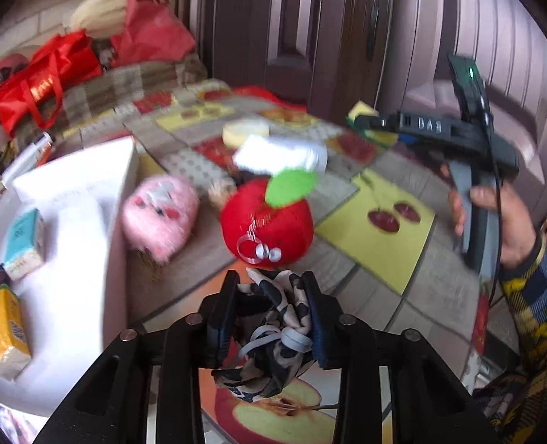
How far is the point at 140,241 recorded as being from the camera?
0.478ft

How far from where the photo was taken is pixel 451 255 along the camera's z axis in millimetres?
189

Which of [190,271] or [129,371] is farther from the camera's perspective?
[190,271]

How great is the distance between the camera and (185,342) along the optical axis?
6.3cm

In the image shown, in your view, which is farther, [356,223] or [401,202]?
[401,202]

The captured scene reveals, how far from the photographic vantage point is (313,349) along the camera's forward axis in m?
0.077

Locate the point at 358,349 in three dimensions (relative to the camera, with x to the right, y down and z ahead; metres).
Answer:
(0.028, 0.042, 0.061)

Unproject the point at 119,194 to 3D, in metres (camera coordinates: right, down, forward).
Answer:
(-0.128, -0.023, 0.154)

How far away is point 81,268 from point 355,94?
615 mm

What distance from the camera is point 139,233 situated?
0.142 m

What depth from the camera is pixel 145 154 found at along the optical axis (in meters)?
0.286

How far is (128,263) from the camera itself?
156 mm

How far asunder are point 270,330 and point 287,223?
0.244ft

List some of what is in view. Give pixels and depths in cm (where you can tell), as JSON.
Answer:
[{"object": "red apple plush", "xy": [268, 223], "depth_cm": 14.1}, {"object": "yellow carton", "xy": [3, 336]}, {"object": "folded white cloth", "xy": [283, 156], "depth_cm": 21.8}, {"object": "teal carton", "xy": [21, 245]}, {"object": "fruit-print tablecloth", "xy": [348, 263], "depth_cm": 17.7}, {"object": "pink fluffy plush", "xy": [159, 216], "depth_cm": 14.8}]

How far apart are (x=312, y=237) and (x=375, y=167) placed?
20.7cm

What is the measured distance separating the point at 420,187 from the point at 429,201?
0.031m

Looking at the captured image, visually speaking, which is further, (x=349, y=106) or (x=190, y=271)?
(x=349, y=106)

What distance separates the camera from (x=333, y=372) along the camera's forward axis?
114 mm
